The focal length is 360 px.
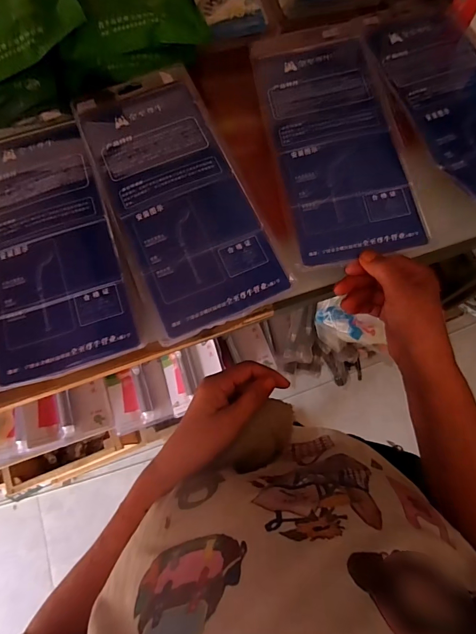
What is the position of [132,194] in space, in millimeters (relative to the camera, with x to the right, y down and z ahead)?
(-111, -130, 379)

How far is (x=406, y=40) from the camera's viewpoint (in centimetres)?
45.5

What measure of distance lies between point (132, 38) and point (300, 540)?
549 millimetres

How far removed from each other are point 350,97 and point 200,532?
0.469 meters

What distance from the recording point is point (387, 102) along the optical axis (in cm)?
41.4

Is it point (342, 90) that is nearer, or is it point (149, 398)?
point (342, 90)

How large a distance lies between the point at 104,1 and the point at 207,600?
0.610 meters

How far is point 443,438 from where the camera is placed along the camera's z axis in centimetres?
30.7

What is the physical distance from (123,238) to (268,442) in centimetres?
24.6

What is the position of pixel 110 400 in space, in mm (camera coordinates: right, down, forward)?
(-297, 194, 842)

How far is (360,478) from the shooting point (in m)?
0.276

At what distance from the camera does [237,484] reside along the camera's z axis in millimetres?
281

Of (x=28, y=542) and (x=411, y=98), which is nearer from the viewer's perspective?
(x=411, y=98)

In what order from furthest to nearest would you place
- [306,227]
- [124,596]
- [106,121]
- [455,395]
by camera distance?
[106,121] > [306,227] > [455,395] > [124,596]

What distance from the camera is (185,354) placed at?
78.7cm

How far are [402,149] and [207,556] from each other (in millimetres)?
424

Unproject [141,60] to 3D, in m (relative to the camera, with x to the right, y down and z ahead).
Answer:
(-0.126, -0.337, 0.470)

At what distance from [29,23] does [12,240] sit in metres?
0.249

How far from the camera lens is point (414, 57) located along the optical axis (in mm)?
446

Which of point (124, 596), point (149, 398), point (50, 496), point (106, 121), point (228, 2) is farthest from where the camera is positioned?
point (50, 496)

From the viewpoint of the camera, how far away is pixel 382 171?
38.2 cm

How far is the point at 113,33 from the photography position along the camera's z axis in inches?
16.80

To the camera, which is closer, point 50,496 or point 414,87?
point 414,87
